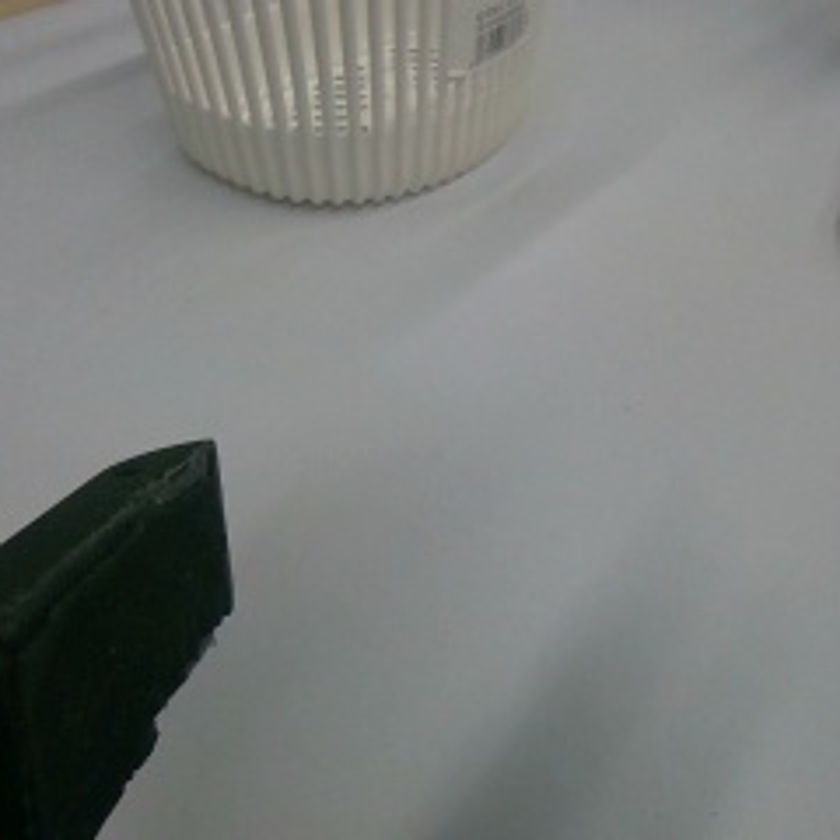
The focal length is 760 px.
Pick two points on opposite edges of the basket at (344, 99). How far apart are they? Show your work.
Real span ≈ 13.0 cm
Edge pixels: (166, 101), (526, 101)
Span in pixels = 526 − 166 = 360 px
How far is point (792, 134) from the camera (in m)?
0.342
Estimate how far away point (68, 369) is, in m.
0.218
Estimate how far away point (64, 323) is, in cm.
22.8
